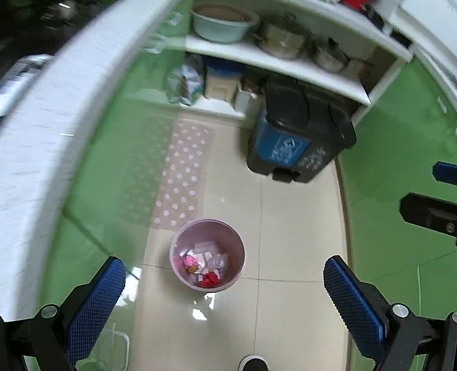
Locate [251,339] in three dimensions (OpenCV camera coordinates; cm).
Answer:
(9.2, 58.6, 78.6)

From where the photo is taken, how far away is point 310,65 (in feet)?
3.321

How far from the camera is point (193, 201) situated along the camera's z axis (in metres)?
1.019

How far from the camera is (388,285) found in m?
0.741

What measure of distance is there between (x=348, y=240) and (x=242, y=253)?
711 millimetres

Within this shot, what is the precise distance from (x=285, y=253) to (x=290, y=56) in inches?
34.68

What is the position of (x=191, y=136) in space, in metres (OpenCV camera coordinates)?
(-0.183, -0.244, 1.183)

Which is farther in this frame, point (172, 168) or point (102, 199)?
point (172, 168)

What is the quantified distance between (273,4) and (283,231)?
107.9 cm

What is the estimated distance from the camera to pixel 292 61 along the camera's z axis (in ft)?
3.243

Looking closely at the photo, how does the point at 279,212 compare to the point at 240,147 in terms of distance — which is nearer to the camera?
the point at 279,212

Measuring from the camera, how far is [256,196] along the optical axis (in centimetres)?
109.9

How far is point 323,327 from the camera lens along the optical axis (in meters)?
0.854

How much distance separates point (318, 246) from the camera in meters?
1.042

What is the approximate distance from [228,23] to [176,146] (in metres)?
0.619

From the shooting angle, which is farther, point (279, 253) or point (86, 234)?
point (279, 253)

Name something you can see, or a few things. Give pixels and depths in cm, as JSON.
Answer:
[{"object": "pink bin", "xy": [207, 253], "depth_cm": 80.9}, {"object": "black pedal bin", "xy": [300, 132], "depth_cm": 85.5}]

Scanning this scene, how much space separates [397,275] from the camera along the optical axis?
70.9 cm
